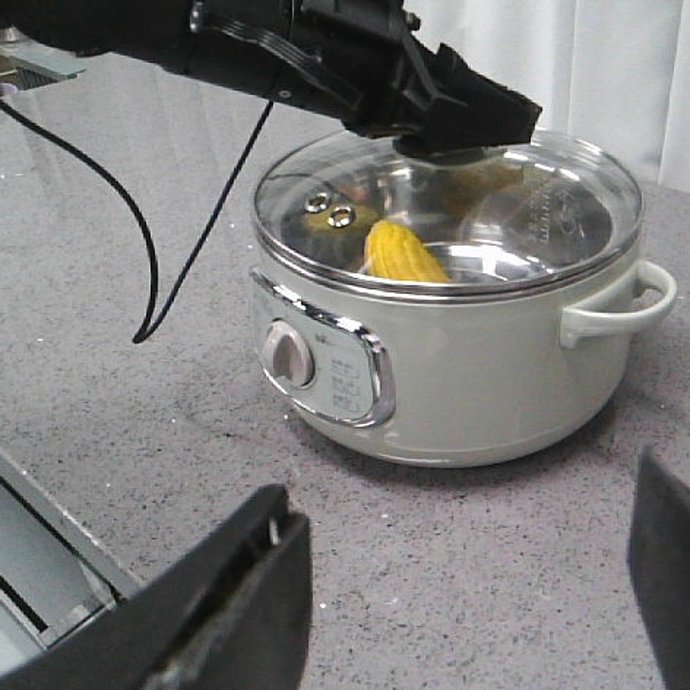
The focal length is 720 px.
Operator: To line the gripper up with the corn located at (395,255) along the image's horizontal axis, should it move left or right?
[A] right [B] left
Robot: B
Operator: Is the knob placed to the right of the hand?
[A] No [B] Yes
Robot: A
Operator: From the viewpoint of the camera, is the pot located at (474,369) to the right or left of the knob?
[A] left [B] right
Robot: B
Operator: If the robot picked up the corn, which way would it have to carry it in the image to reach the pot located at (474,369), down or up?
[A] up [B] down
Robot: B
